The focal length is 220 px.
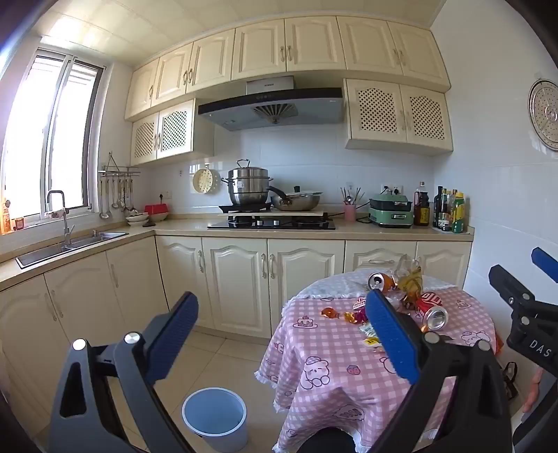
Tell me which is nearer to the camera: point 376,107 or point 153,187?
point 376,107

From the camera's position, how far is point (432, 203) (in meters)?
1.189

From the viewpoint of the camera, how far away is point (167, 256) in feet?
4.305

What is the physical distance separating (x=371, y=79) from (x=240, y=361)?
78.17 inches

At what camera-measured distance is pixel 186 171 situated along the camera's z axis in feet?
5.874

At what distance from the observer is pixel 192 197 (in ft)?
5.985

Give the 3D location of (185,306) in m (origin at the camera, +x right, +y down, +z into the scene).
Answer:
(-0.048, 0.037, 0.096)

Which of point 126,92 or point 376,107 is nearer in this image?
point 376,107

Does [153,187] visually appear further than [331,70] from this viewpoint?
Yes

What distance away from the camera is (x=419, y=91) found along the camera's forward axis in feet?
3.240

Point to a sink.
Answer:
(74, 245)

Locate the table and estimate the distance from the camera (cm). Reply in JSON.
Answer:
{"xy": [331, 348], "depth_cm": 36.0}

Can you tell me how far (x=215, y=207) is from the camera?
5.891ft

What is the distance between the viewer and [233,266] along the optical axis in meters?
1.215

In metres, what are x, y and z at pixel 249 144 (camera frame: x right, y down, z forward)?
(-0.252, -0.715, 1.629)

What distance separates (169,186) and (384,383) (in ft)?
7.032

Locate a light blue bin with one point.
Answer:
(215, 415)

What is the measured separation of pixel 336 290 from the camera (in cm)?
60.8

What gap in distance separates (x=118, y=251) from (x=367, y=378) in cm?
129.5

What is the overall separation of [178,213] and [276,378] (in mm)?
1770
